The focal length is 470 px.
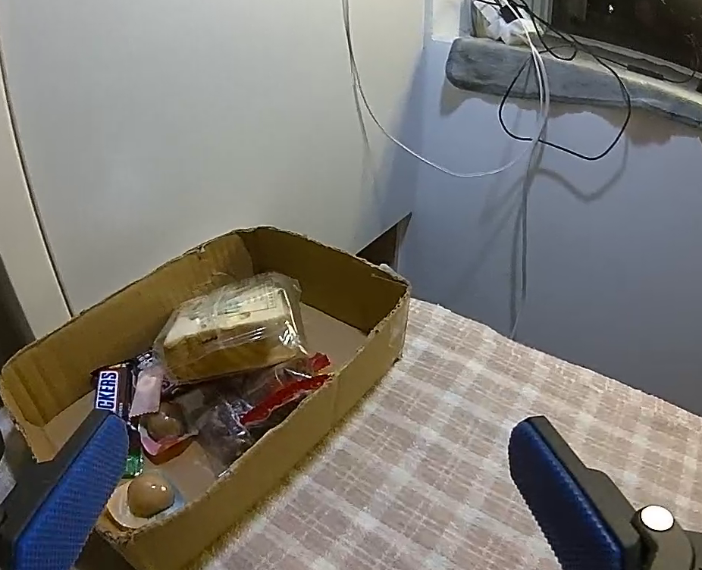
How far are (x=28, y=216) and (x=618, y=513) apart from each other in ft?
1.168

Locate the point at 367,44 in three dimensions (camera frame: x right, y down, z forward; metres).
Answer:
(0.026, -0.312, 0.551)

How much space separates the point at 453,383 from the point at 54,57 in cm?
37.4

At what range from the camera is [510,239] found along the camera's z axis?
0.757m

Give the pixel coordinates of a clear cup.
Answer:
(149, 496)

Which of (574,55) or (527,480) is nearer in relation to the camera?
(527,480)

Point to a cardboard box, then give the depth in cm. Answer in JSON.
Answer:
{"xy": [356, 386], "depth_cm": 29.4}

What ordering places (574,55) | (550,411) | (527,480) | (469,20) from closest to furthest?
(527,480) < (550,411) < (574,55) < (469,20)

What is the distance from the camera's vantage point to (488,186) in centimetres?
73.8

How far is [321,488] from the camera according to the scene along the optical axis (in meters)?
0.262

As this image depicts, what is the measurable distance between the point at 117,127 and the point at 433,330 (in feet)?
0.995

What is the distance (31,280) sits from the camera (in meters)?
0.289

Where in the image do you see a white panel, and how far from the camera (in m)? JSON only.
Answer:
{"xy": [191, 95], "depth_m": 0.367}

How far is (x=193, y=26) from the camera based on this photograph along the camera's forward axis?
33.9cm

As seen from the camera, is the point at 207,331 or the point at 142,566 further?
the point at 207,331

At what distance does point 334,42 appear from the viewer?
0.499 metres

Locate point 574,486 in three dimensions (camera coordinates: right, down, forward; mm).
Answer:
(44, 39, 78)

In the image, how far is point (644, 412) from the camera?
1.001 feet

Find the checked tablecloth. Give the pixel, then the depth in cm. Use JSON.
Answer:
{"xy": [425, 565], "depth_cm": 22.2}

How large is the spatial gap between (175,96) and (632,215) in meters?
0.631

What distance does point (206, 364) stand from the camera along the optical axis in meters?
0.262

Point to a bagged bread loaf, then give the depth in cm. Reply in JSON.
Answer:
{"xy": [233, 326], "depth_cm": 26.7}
